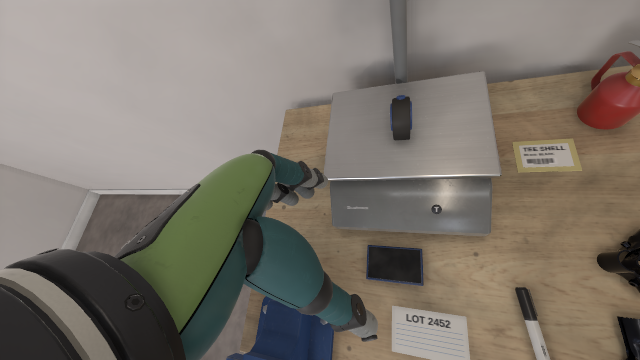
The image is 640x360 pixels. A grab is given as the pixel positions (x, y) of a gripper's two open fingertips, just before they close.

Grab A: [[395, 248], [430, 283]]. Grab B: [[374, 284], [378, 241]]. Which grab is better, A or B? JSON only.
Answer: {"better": "B", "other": "finger_hits_object"}

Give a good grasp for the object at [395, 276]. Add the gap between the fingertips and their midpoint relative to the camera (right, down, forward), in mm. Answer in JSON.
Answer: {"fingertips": [[410, 243], [413, 289]], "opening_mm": 88, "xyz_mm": [185, 172, 492]}

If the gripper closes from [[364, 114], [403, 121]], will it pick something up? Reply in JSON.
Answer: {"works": false, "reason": "finger_hits_object"}

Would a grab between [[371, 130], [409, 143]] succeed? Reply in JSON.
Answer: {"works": false, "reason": "misses"}

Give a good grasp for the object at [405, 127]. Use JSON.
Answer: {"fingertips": [[385, 119], [417, 116]]}

